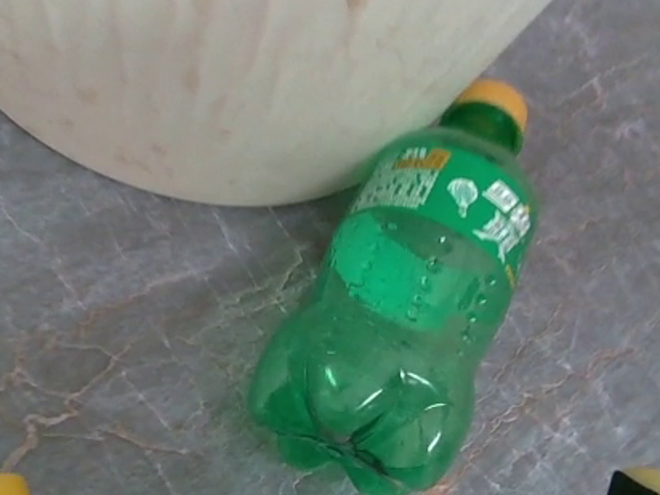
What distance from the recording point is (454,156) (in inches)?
7.89

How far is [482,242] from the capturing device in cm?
18.5

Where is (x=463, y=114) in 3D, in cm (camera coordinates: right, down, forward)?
(5.0, -5.0, 24.0)

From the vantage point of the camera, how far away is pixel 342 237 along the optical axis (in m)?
0.20

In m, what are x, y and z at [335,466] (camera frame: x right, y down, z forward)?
(0.002, 0.071, 0.201)

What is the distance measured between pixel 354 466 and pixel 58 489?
0.08 m

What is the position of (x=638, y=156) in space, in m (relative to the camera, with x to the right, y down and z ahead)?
(0.159, -0.047, 0.333)

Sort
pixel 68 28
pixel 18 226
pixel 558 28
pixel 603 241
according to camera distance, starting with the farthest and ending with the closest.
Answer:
1. pixel 558 28
2. pixel 603 241
3. pixel 18 226
4. pixel 68 28

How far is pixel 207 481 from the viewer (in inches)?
7.28

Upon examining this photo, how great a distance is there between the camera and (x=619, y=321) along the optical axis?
27.5cm

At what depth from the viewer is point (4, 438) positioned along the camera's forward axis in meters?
0.17

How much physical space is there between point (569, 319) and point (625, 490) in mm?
188

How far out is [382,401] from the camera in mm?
154

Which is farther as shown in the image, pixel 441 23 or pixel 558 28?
pixel 558 28

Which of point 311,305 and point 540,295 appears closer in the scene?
point 311,305

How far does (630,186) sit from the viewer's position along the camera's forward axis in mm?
319

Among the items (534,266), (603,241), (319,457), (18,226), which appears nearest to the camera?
(319,457)

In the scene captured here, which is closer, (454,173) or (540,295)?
(454,173)

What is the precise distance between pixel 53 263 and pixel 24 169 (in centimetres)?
3.6

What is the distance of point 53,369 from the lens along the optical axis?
18.3cm

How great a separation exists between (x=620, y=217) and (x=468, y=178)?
0.487ft

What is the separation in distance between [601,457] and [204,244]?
0.556 feet
